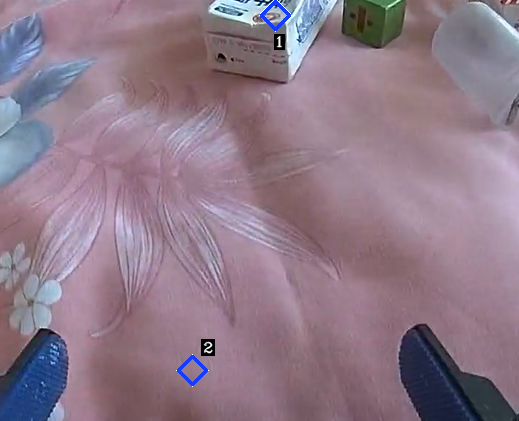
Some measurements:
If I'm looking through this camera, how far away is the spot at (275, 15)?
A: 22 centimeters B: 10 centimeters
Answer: A: 22 centimeters
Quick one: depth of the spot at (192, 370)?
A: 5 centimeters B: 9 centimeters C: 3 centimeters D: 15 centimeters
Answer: D: 15 centimeters
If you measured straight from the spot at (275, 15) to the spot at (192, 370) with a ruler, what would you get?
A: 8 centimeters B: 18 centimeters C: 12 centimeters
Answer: B: 18 centimeters
